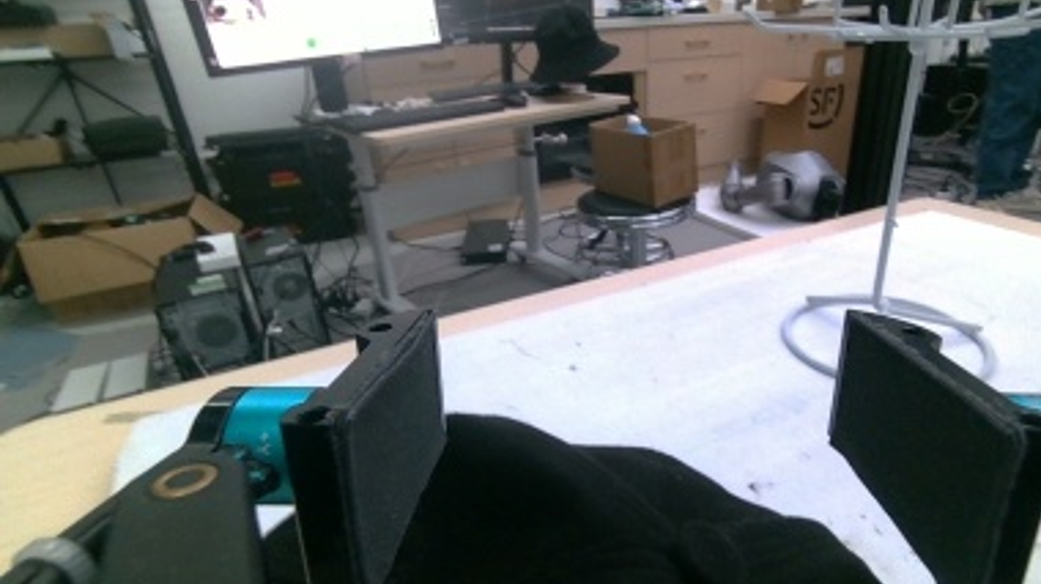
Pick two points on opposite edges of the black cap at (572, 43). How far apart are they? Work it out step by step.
Actual size ≈ 21.6 cm
Endpoints: (538, 43), (612, 43)
Size in the image = 612 - 538 = 74 px
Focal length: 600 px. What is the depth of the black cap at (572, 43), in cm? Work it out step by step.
Distance from the camera = focal length * actual size / size in the image = 600 * 21.6 / 74 = 175.1 cm
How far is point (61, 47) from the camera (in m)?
2.136
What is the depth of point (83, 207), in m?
2.479
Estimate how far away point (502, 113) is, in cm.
156.6
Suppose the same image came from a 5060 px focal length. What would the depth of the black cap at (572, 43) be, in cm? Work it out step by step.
Distance from the camera = focal length * actual size / size in the image = 5060 * 21.6 / 74 = 1477.0 cm
